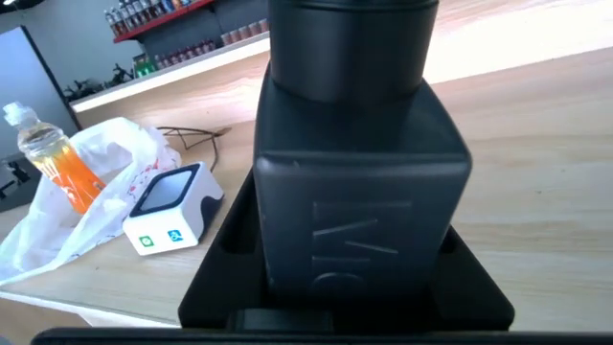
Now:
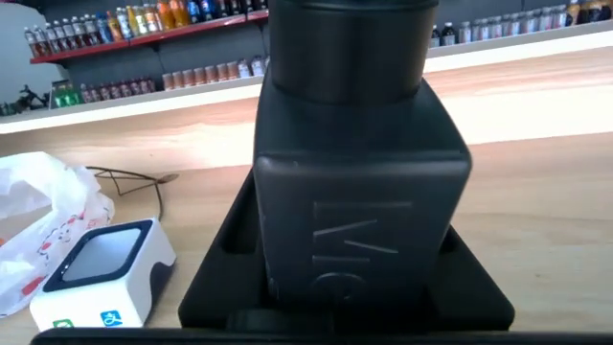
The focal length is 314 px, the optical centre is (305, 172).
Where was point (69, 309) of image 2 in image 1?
[147, 229]
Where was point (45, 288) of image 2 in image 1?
[130, 215]
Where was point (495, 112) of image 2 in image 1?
[540, 26]
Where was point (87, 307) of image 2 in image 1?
[158, 227]
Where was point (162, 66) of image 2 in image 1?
[220, 26]
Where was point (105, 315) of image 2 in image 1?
[171, 233]
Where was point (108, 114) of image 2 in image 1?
[168, 79]
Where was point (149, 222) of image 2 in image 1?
[198, 165]
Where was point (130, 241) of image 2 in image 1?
[184, 180]
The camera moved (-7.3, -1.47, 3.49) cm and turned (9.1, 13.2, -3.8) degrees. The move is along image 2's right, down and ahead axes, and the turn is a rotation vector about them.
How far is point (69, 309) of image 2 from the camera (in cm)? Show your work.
In image 1: (147, 229)
Lens distortion: small
With the camera's turn undone = (147, 229) rotated by (-9.1, -13.2, 3.8) degrees = (25, 282)
Disparity in x = 25 - 69 = -44 px
Pixels from centre = 25 - 305 = -280 px
Depth = (focal length × move right - pixels from centre × move ahead) / disparity = (314 × (-7.3) - (-280) × 3.49) / (-44) = (-2292.2 - (-977.2)) / (-44) = -1315 / (-44) = 29.9 cm
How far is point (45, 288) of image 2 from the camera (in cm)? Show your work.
In image 1: (130, 215)
Lens distortion: small
With the camera's turn undone = (130, 215) rotated by (-9.1, -13.2, 3.8) degrees = (4, 263)
Disparity in x = 4 - 45 = -41 px
Pixels from centre = 4 - 305 = -301 px
Depth = (focal length × move right - pixels from centre × move ahead) / disparity = (314 × (-7.3) - (-301) × 3.49) / (-41) = (-2292.2 - (-1050.49)) / (-41) = -1241.71 / (-41) = 30.3 cm
